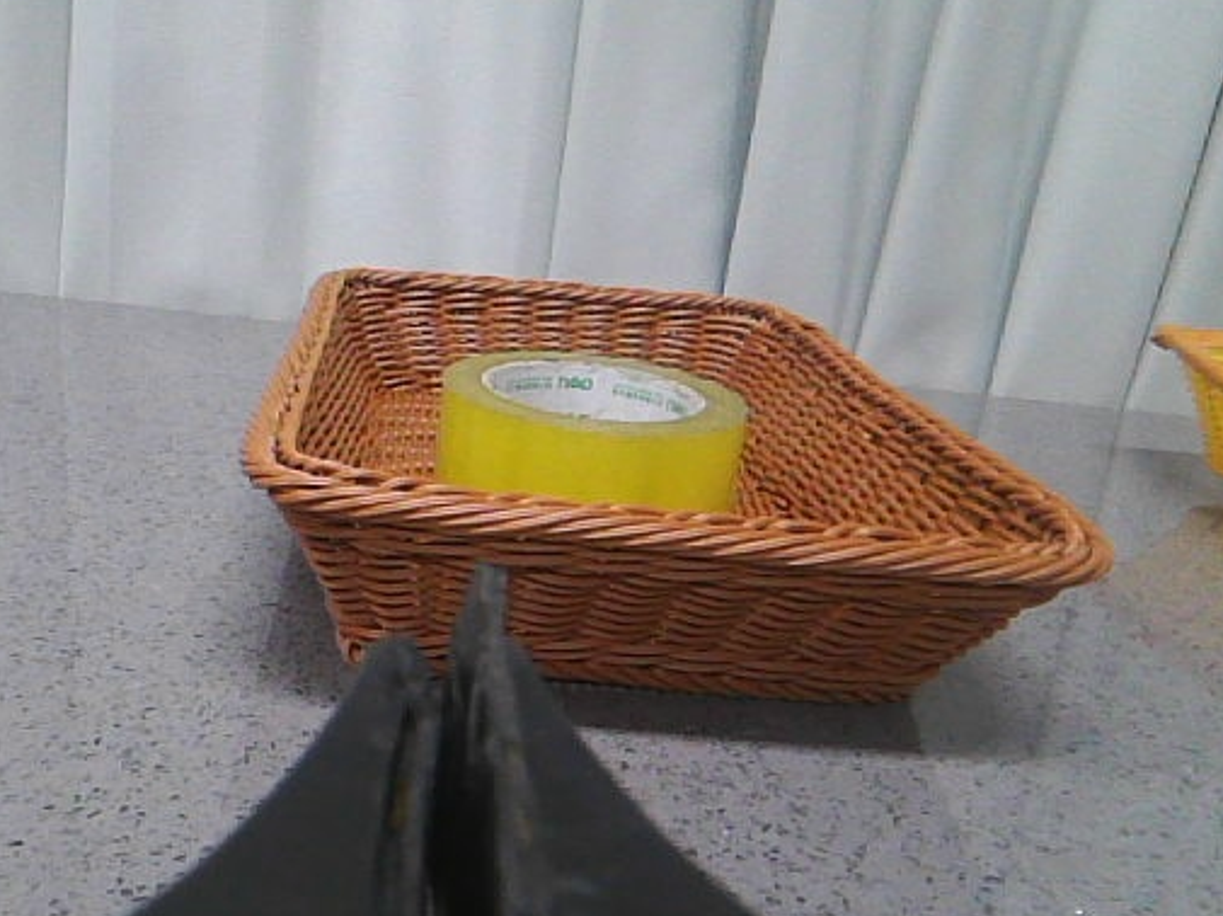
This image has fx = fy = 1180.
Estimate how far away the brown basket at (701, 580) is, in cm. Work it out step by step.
Physical size: about 23.9 cm
Edges: (242, 453), (1099, 528)
Apparent size = sqrt((1099 - 242)^2 + (528 - 453)^2) = 860 px
Depth = focal length * physical size / apparent size = 1180 * 23.9 / 860 = 32.8 cm
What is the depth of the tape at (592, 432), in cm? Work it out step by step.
Physical size: about 10.6 cm
Edges: (438, 411), (741, 446)
Apparent size = sqrt((741 - 438)^2 + (446 - 411)^2) = 305 px
Depth = focal length * physical size / apparent size = 1180 * 10.6 / 305 = 41.0 cm
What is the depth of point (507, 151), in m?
0.75
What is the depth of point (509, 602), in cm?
31.9
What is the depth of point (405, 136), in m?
0.75
